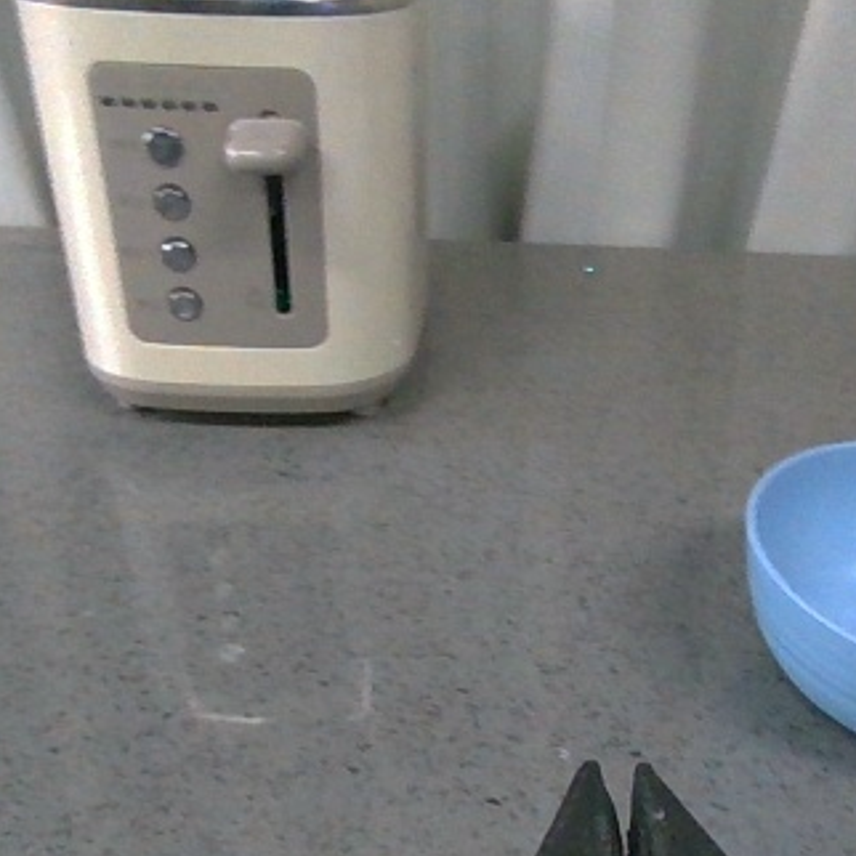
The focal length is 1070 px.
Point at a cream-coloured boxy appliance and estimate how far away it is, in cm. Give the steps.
Location: (227, 83)
Edge pixels: (51, 168), (421, 168)
Apparent size = 421 - 51 = 370 px
Physical size: about 14.7 cm
Depth = focal length * physical size / apparent size = 1070 * 14.7 / 370 = 42.5 cm
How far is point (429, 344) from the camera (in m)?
0.574
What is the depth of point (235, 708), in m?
0.333
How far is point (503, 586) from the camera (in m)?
0.391
